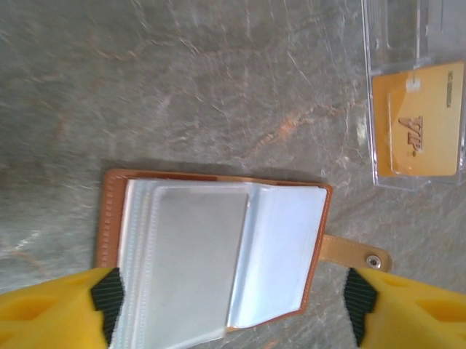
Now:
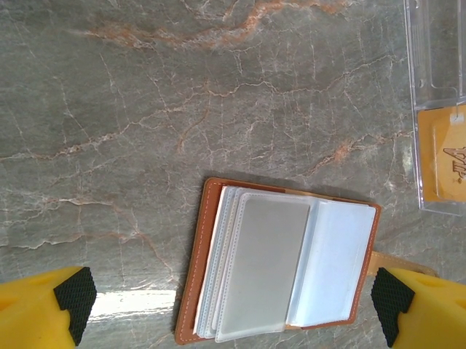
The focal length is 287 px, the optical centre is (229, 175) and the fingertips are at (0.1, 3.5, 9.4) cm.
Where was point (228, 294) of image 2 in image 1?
[148, 311]
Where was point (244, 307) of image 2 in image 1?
[172, 321]
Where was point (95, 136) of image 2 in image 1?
out of view
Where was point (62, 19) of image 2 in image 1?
out of view
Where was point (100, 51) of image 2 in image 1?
out of view
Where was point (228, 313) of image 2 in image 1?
[151, 331]
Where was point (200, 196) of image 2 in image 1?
[101, 194]
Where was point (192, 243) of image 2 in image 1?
[94, 254]
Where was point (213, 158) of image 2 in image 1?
[115, 144]
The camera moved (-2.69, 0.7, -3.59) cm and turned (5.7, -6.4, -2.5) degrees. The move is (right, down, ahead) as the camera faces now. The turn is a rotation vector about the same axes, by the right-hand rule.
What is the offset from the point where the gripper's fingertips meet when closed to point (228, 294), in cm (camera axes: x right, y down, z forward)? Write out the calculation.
In image 1: (148, 311)
Lens distortion: small
Without the rotation = (148, 311) rotated by (-5.7, 6.4, 2.5) degrees = (172, 340)
Parallax in x = 172 − 228 = -56 px
Pixels from centre = 172 − 229 = -57 px
Depth = (focal length × move right − pixels from centre × move ahead) / parallax = (287 × (-2.69) − (-57) × (-3.59)) / (-56) = (-772.03 − 204.63) / (-56) = -976.66 / (-56) = 17.4 cm
Right of the camera = (x − centre x) × depth / focal length = (228 − 229) × 17.4 / 287 = -0.1 cm
Down from the camera = (y − centre y) × depth / focal length = (294 − 175) × 17.4 / 287 = 7.2 cm
Offset = (right, down, depth) − fingertips = (-0.1, 7.2, 17.4) − (0.1, 3.5, 9.4) = (-0.2, 3.7, 8.0) cm
Between the fingers? no
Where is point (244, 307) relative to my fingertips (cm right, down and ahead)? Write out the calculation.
In image 1: (172, 321)
Lens distortion: small
Without the rotation = (172, 321) rotated by (-5.7, 6.4, 2.5) degrees = (195, 354)
Parallax in x = 195 − 244 = -49 px
Pixels from centre = 195 − 229 = -34 px
Depth = (focal length × move right − pixels from centre × move ahead) / parallax = (287 × (-2.69) − (-34) × (-3.59)) / (-49) = (-772.03 − 122.06) / (-49) = -894.09 / (-49) = 18.2 cm
Right of the camera = (x − centre x) × depth / focal length = (244 − 229) × 18.2 / 287 = 1.0 cm
Down from the camera = (y − centre y) × depth / focal length = (307 − 175) × 18.2 / 287 = 8.4 cm
Offset = (right, down, depth) − fingertips = (1.0, 8.4, 18.2) − (0.1, 3.5, 9.4) = (0.9, 4.9, 8.8) cm
Between the fingers? no
